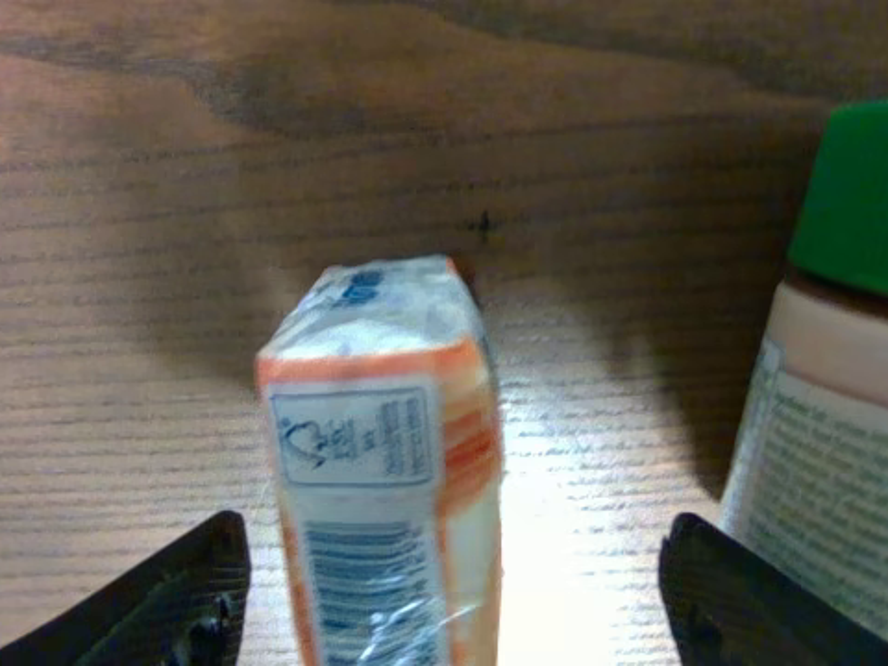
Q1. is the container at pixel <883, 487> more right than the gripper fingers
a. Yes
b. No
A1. a

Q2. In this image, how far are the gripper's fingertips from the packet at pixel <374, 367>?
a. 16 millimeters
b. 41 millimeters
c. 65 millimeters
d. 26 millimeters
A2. b

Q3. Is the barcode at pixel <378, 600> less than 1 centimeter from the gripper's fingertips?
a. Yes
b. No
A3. b

